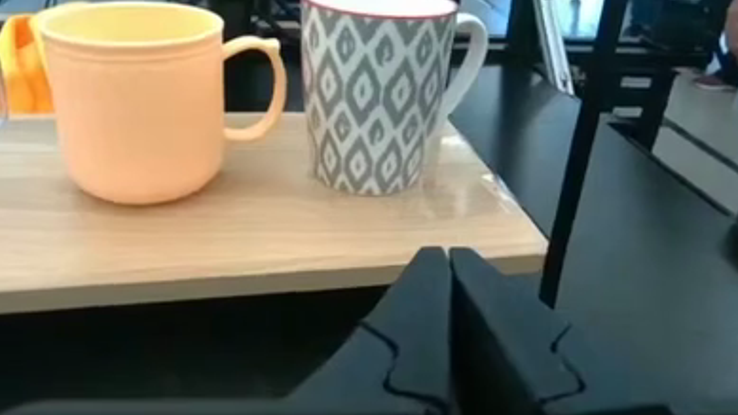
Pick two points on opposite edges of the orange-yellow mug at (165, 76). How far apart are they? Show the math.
Actual size ≈ 11.0 cm
Edge pixels: (151, 3), (189, 193)
Size in pixels = √((189 − 151)² + (193 − 3)²) = 194 px
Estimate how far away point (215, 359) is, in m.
0.298
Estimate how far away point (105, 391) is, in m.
0.274
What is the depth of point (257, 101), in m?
0.592
